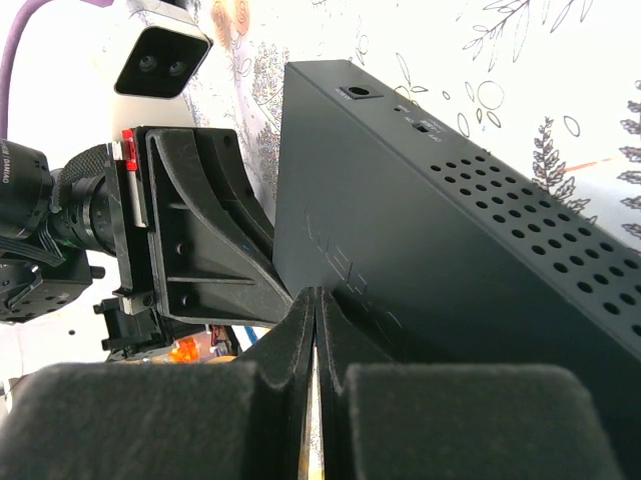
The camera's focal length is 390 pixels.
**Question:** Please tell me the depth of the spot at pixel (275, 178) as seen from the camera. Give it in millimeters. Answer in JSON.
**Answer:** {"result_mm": 232}

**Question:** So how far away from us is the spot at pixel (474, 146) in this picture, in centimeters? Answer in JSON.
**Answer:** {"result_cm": 10.2}

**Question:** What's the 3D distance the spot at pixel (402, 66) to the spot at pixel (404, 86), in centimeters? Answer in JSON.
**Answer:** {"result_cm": 0.6}

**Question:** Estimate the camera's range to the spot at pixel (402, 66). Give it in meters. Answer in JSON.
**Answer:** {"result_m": 0.119}

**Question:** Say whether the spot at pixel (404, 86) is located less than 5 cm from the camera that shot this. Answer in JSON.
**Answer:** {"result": false}

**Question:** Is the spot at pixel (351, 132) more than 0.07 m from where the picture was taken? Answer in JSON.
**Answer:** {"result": true}

